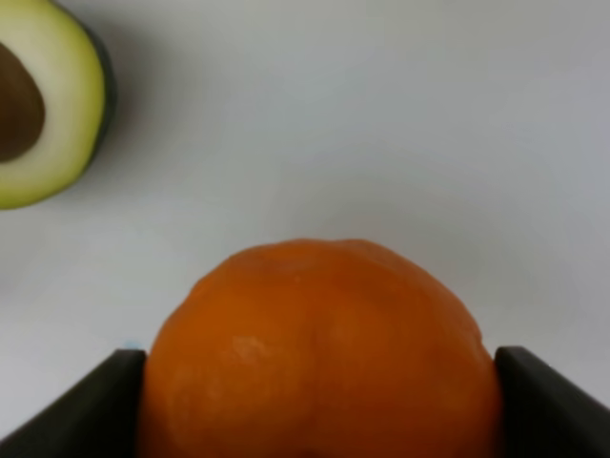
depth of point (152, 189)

20.5 cm from the camera.

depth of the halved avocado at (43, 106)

14.9 cm from the camera.

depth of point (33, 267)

20.8 cm from the camera.

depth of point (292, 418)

9.0 cm from the camera.

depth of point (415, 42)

20.1 cm from the camera.

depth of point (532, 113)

20.4 cm from the camera.

